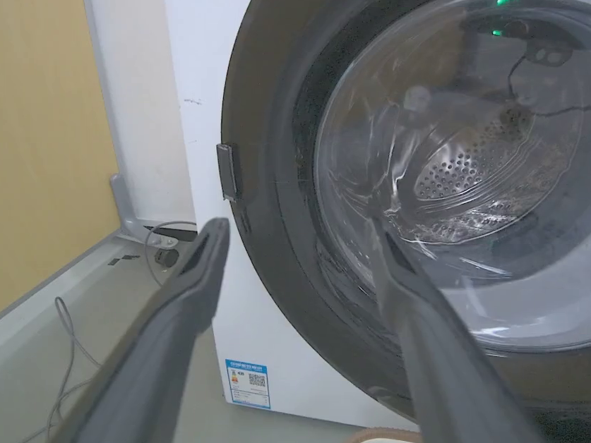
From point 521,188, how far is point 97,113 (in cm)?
102.5

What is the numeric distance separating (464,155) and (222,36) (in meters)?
0.285

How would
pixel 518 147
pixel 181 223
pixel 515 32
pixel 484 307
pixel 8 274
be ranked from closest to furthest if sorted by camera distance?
pixel 515 32 → pixel 518 147 → pixel 484 307 → pixel 8 274 → pixel 181 223

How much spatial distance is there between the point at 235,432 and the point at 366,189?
1.592 feet

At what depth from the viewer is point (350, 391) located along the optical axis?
0.530 m

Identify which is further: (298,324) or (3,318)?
(3,318)

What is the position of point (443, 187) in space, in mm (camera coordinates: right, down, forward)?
(172, -39, 395)

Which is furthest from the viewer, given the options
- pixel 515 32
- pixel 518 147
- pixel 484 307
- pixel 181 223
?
pixel 181 223

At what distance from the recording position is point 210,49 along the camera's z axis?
13.31 inches

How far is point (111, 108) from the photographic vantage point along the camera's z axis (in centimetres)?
99.0

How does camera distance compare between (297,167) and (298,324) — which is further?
(298,324)

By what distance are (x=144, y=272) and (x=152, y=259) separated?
0.078 m

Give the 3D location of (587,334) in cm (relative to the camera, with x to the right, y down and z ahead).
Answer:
(33.8, 13.2, 38.4)

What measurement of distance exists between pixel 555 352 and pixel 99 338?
0.878m

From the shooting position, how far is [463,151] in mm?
371

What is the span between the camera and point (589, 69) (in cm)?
29.1

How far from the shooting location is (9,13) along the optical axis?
0.680 meters

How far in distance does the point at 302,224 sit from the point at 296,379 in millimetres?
287

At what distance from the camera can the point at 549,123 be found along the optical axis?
335 mm

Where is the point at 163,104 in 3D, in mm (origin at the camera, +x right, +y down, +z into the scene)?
(-370, -328, 953)

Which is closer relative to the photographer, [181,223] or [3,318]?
[3,318]

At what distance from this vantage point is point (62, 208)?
89.5 cm

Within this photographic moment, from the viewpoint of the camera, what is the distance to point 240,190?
1.187ft
